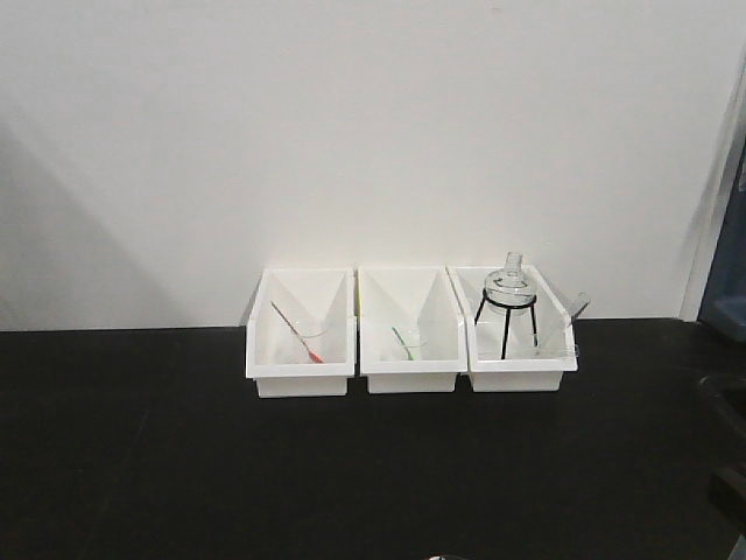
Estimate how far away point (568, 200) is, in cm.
97.2
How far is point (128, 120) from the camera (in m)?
0.895
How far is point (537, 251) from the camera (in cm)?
100.5
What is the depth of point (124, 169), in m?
0.926
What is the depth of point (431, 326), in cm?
103.1
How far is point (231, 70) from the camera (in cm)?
87.0
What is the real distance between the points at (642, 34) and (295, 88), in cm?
53.8
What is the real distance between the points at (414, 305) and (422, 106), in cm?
34.5
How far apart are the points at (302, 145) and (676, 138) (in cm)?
61.6
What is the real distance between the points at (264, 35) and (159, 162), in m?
0.267
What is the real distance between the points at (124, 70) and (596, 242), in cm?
82.9
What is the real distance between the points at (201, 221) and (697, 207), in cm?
85.4
